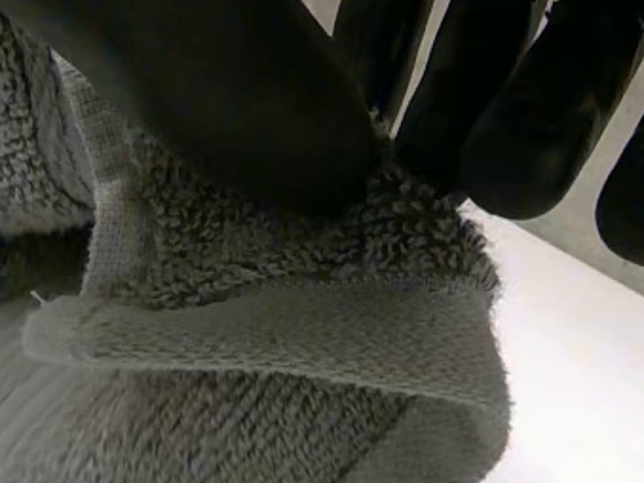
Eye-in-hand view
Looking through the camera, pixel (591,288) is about 23.8 inches away.
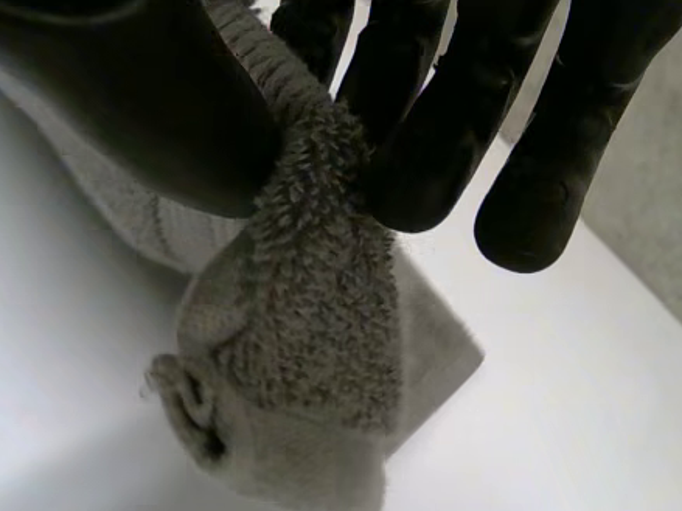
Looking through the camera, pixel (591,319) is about 22.2 inches away.
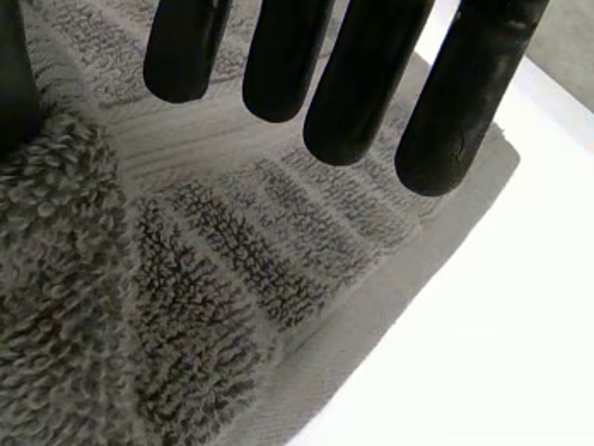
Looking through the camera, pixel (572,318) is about 11.5 inches away.
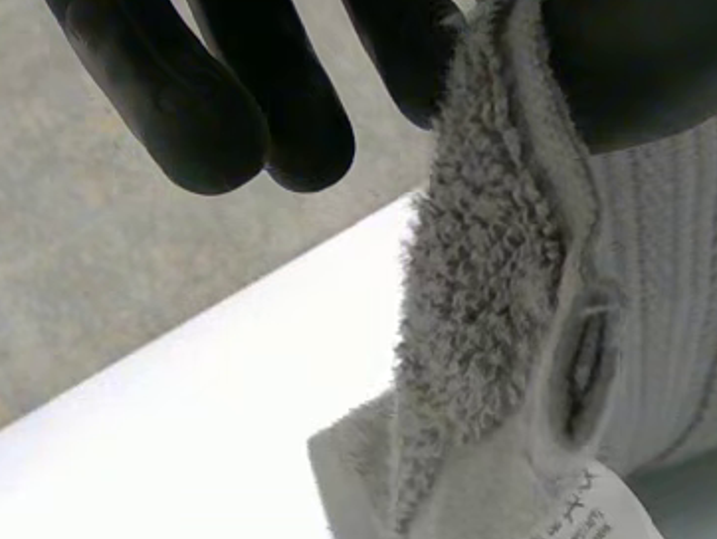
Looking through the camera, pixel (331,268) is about 27.9 inches away.
